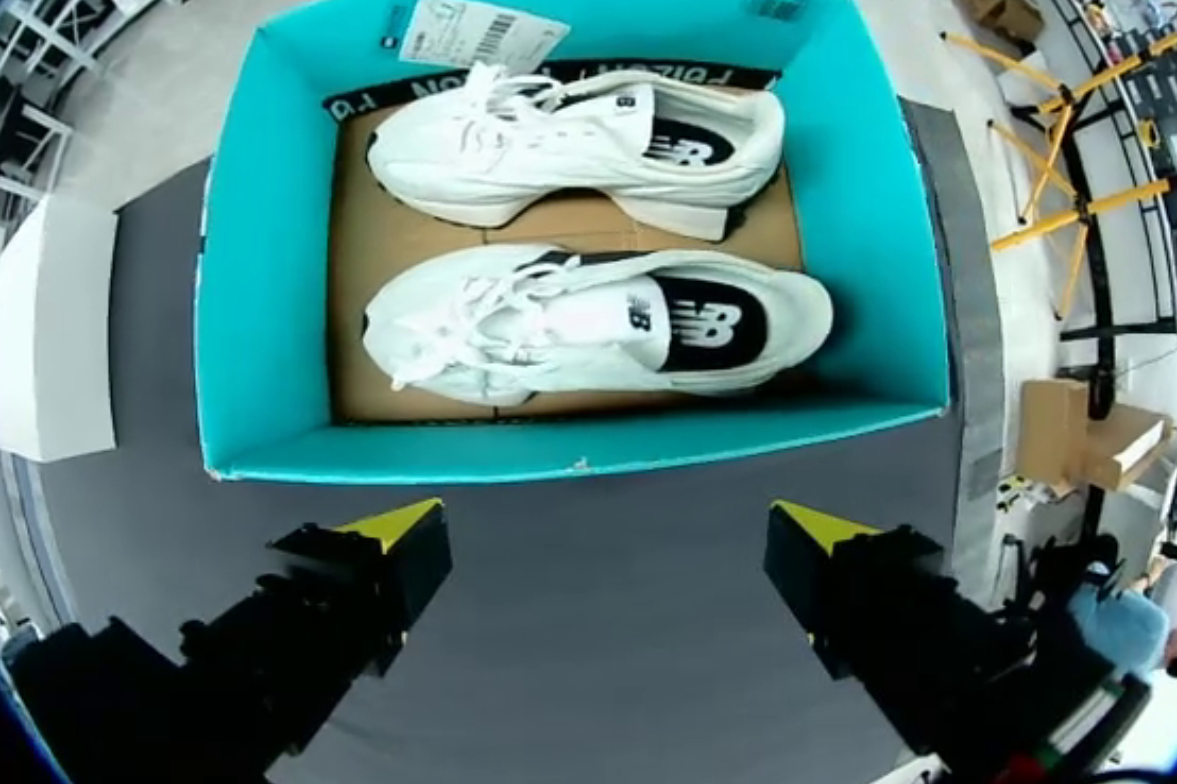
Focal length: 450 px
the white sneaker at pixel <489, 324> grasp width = 73 millimetres
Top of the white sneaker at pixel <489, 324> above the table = 107 millimetres
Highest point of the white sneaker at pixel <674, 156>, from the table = 116 millimetres
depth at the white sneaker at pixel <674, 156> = 294 millimetres
